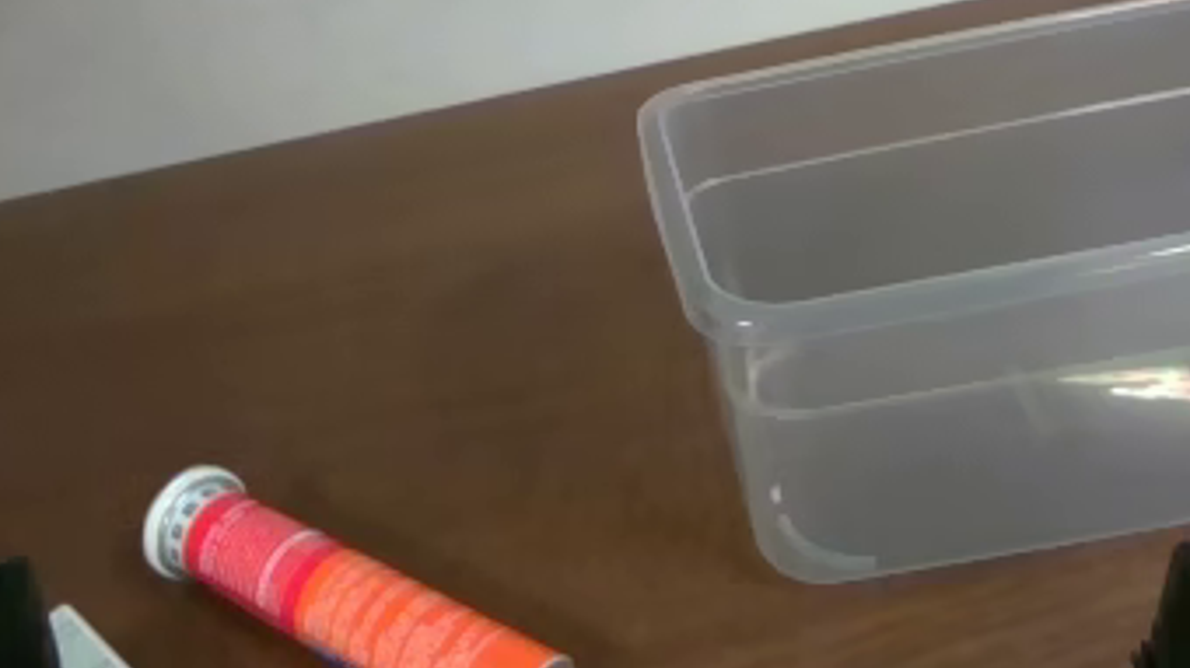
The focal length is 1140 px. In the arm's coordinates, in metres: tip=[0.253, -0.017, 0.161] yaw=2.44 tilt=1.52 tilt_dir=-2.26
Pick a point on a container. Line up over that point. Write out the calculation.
Container: pixel (1170, 299)
Where the gripper would land: below the picture
Gap right in the picture ~ 0.113 m
Gap up in the picture ~ 0.148 m
Picture right, in the arm's axes = (cos(yaw), sin(yaw)) = (cos(2.44), sin(2.44)) = (-0.764, 0.645)
Picture up, in the arm's axes = (-sin(yaw), cos(yaw)) = (-0.645, -0.764)
Move = gap right * picture right + gap up * picture up = 0.113 * (-0.764, 0.645) + 0.148 * (-0.645, -0.764) = (-0.182, -0.040) m
New position = tip + move = (0.253, -0.017) + (-0.182, -0.040) = (0.071, -0.057) m
Length of the move = sqrt((-0.182)**2 + (-0.040)**2) = 0.186 m
Lined up already (within 0.02 m)? 0.186 >= 0.02, so no
